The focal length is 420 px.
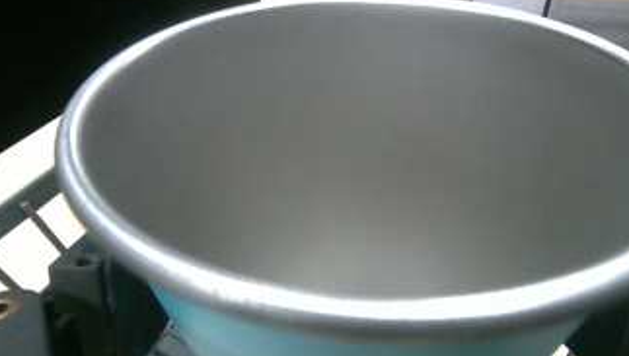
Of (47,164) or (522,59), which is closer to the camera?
(522,59)

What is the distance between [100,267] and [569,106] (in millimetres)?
86

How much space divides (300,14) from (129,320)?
0.072 metres

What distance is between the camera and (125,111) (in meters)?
0.072

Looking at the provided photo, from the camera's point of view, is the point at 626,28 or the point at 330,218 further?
the point at 626,28

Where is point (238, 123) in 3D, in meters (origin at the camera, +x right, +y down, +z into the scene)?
(-0.017, -0.012, 0.095)

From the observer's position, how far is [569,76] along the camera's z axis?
3.10 inches

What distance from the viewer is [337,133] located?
0.107 m

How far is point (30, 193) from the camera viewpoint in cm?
15.2

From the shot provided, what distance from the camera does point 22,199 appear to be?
0.150 meters

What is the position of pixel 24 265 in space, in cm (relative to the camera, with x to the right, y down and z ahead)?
(-18.5, 5.6, 26.6)

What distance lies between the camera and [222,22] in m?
0.089

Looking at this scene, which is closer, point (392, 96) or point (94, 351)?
point (94, 351)

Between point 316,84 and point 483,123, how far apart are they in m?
0.039

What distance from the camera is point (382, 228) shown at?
114 mm

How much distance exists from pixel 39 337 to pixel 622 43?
198.1 centimetres

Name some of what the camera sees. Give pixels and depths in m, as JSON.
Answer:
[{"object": "cup", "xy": [386, 193], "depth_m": 0.112}]

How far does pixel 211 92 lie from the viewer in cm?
9.0
